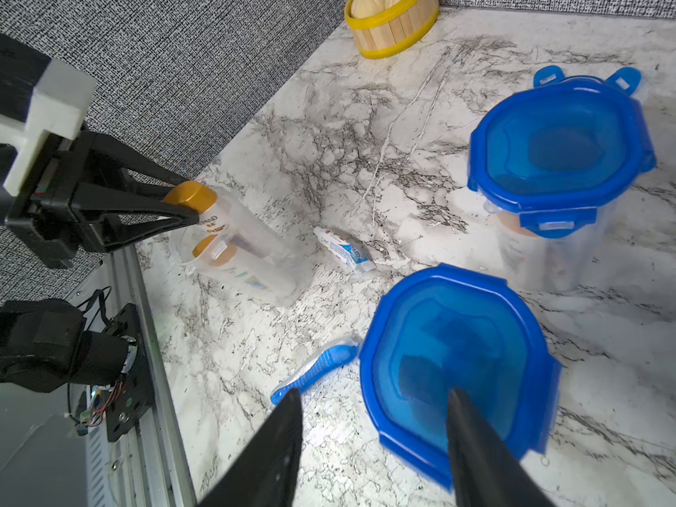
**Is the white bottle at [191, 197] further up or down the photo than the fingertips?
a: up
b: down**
a: up

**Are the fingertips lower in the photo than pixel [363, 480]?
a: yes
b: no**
b: no

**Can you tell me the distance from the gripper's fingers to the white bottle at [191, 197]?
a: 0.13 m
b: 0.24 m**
b: 0.24 m

